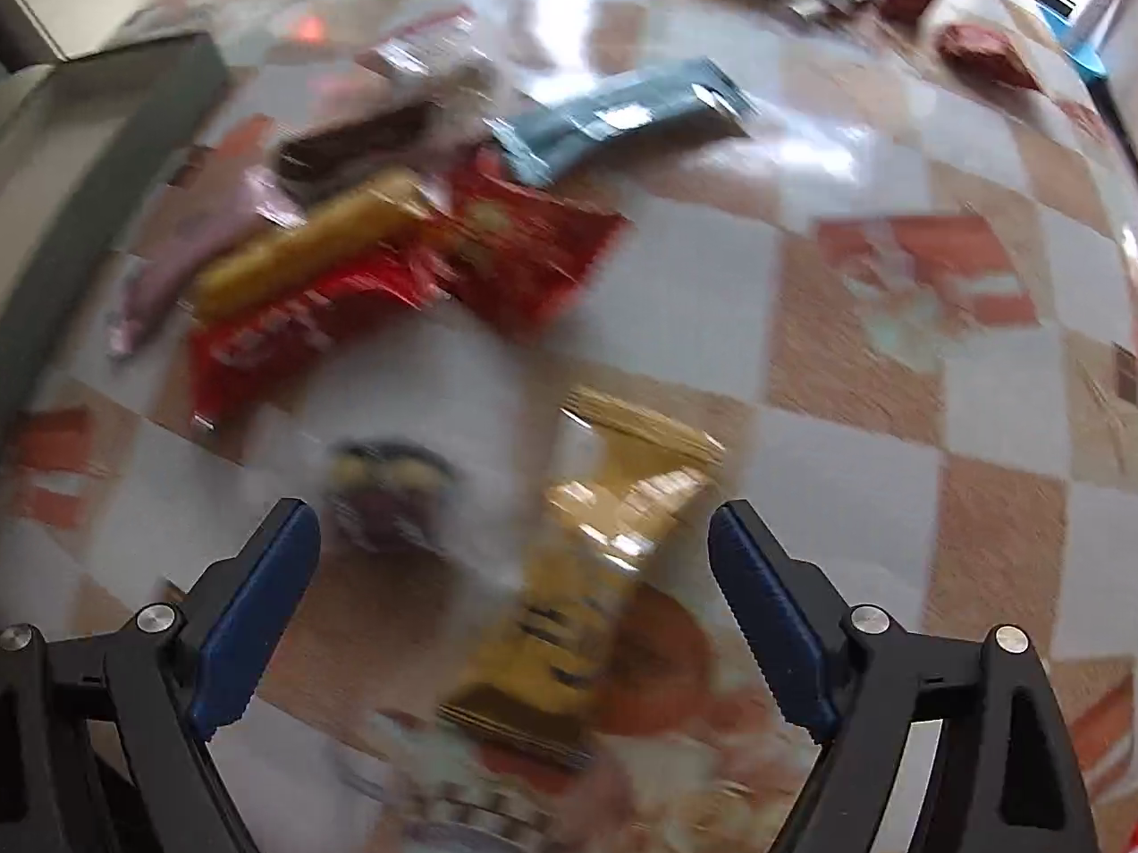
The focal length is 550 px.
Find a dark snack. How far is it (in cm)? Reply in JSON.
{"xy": [387, 491], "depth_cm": 12.9}
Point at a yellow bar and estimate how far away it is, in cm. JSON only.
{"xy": [311, 254], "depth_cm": 15.4}
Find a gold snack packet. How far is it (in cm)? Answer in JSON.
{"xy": [597, 567], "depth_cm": 11.9}
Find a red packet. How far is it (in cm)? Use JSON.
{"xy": [526, 245], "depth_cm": 14.8}
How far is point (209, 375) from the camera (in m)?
0.148
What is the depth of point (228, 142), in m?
0.222
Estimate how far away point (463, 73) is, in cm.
19.1
